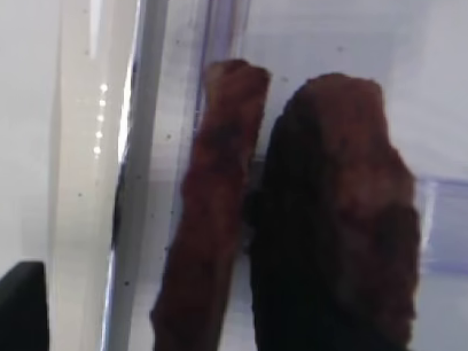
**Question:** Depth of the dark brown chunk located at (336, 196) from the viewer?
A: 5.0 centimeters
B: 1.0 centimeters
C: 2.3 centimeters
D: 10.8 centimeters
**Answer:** D: 10.8 centimeters

